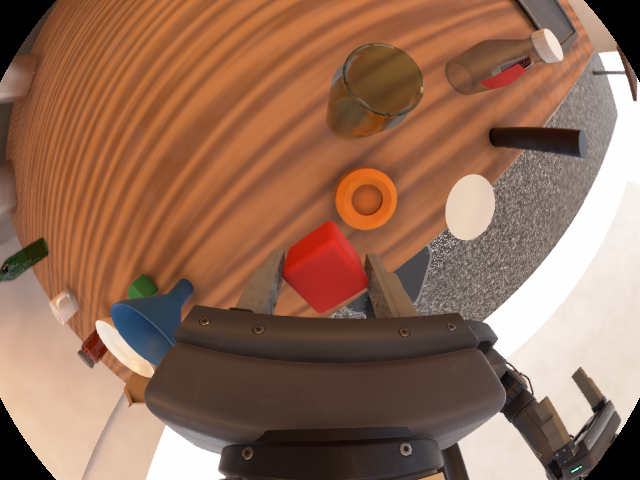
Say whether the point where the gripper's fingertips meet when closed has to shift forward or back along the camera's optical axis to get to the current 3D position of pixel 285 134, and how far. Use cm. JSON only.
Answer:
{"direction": "forward", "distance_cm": 6.2}

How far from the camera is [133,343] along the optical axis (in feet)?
0.666

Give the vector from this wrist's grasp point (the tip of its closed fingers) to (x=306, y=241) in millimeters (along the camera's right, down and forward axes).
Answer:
(-13, -16, -14)

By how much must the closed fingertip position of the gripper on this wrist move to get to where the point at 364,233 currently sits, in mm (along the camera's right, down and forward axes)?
(53, -26, 108)

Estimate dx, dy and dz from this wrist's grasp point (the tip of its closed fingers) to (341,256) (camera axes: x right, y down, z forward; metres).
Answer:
(0.009, -0.008, -0.038)

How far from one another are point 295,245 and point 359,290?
5.8 cm

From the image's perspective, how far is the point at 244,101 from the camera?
207 millimetres

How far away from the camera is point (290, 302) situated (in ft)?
1.028

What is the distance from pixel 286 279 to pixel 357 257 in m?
0.053

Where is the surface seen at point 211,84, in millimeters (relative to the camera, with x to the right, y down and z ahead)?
(-135, -194, 195)

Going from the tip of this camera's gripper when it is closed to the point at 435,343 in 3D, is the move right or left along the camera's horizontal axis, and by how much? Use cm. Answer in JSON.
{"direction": "right", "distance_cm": 3.6}

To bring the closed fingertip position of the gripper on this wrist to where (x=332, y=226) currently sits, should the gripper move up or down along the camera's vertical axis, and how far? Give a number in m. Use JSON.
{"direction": "up", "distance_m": 0.027}

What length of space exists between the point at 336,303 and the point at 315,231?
0.053 meters

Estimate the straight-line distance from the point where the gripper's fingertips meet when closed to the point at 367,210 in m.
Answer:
0.107

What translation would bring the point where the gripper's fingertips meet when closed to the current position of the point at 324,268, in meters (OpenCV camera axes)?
(-0.001, -0.001, -0.035)

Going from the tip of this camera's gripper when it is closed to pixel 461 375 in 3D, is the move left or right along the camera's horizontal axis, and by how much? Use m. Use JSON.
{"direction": "right", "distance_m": 0.039}

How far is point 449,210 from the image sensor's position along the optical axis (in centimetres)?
25.8

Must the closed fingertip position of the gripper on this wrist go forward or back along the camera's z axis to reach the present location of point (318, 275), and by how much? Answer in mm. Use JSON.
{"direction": "back", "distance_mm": 34}

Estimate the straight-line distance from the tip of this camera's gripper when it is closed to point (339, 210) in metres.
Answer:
0.088

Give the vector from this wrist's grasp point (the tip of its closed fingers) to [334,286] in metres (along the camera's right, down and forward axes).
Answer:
(0.005, 0.012, -0.030)
